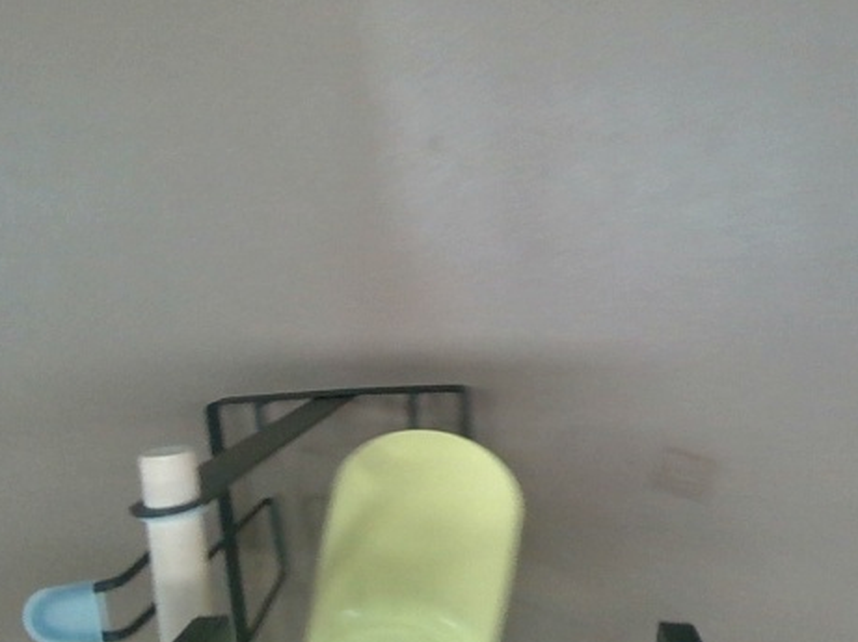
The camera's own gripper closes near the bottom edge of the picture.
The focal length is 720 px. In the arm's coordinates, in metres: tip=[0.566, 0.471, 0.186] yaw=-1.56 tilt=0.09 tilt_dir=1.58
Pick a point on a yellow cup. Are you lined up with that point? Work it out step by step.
Yellow cup: pixel (425, 510)
Spot straight below the gripper: (488, 509)
Gap right in the image ≈ -0.021 m
Gap up in the image ≈ 0.002 m
Image right, in the arm's axes = (cos(yaw), sin(yaw)) = (cos(-1.56), sin(-1.56)) = (0.011, -1.000)
Image up, in the arm's axes = (-sin(yaw), cos(yaw)) = (1.000, 0.011)
Move = gap right × image right + gap up × image up = -0.021 × (0.011, -1.000) + 0.002 × (1.000, 0.011) = (0.002, 0.021) m
New position = tip + move = (0.566, 0.471) + (0.002, 0.021) = (0.568, 0.492) m
Distance to move = √(0.002² + 0.021²) = 0.021 m
Lined up (within 0.02 m)? 0.021 ≥ 0.02, so no
